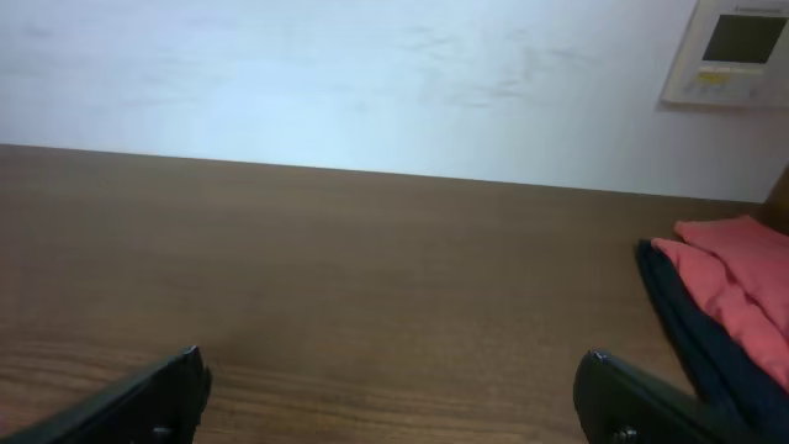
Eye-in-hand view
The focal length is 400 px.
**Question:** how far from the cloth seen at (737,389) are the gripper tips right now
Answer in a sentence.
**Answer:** Measured at the fingertips, my distance to the cloth seen at (737,389) is 12.6 in.

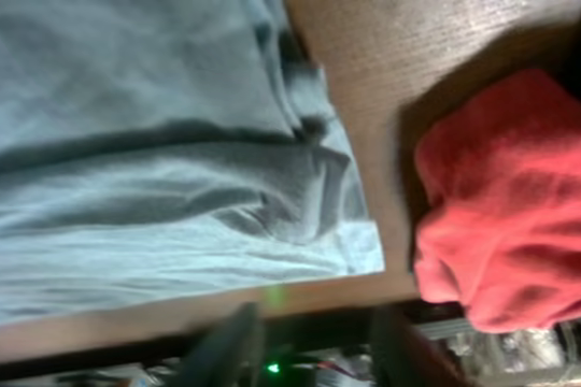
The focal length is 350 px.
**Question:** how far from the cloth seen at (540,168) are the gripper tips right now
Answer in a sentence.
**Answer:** Measured at the fingertips, my distance to the cloth seen at (540,168) is 3.1 in.

